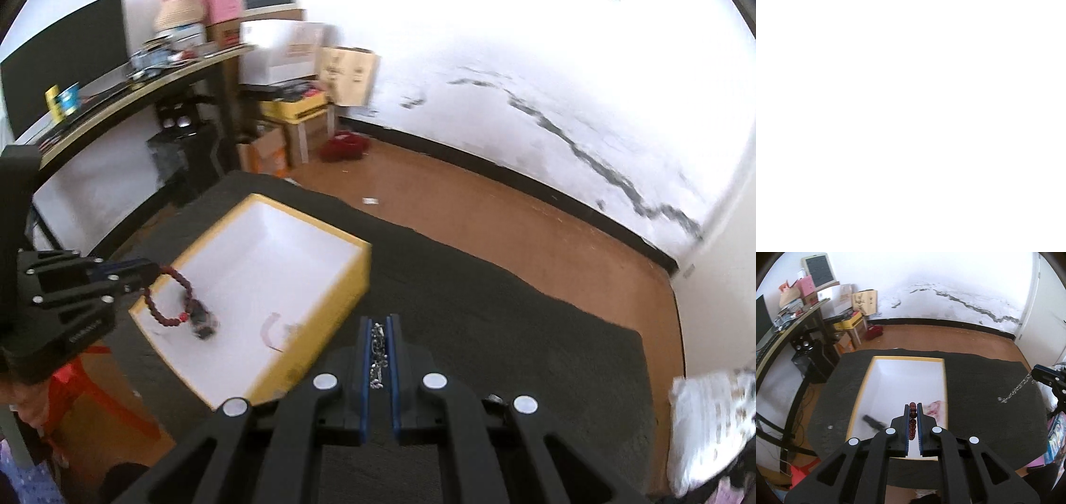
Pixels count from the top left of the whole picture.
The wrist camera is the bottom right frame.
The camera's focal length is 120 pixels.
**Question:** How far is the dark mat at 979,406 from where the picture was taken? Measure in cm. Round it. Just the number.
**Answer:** 38

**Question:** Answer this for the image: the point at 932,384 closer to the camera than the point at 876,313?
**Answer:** yes

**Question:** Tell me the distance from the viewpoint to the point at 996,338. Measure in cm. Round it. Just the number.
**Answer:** 144

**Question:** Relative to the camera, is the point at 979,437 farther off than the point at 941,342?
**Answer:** no

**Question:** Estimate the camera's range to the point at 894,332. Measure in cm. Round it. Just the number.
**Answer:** 149

